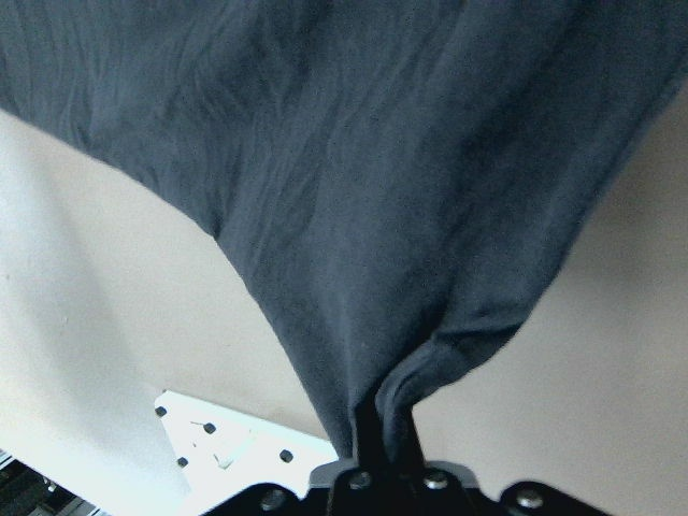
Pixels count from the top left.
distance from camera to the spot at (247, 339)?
The spot at (247, 339) sits about 30.8 centimeters away.

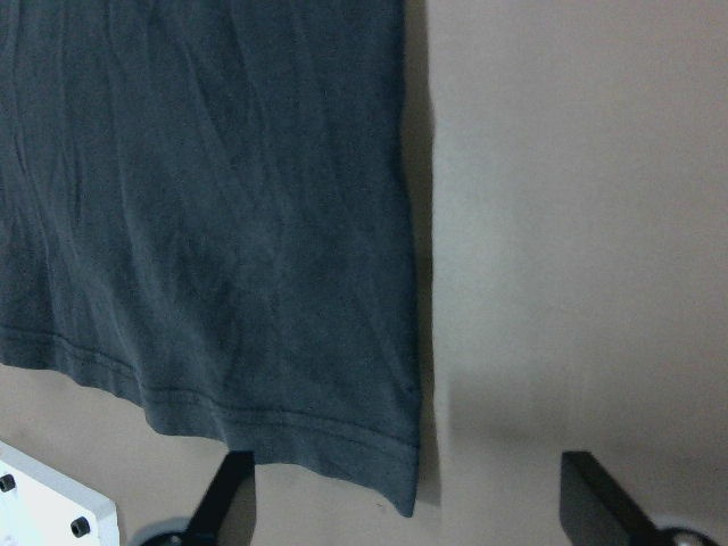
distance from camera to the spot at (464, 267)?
The spot at (464, 267) sits about 15.5 centimeters away.

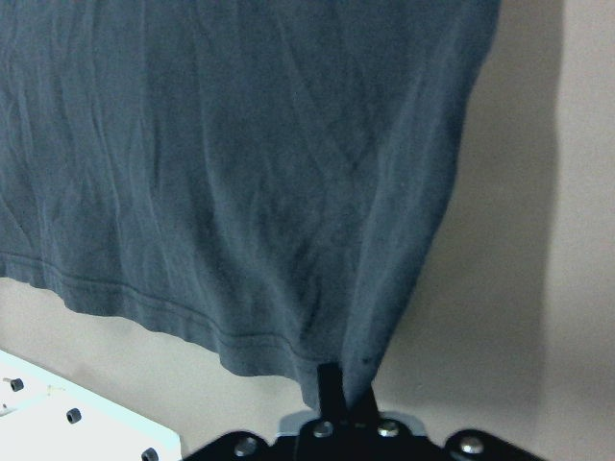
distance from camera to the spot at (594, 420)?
The spot at (594, 420) sits about 14.4 centimeters away.

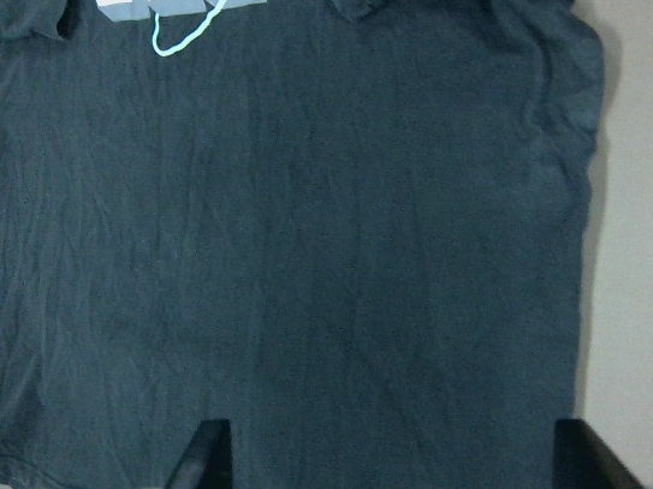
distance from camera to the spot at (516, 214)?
The spot at (516, 214) sits about 29.1 centimeters away.

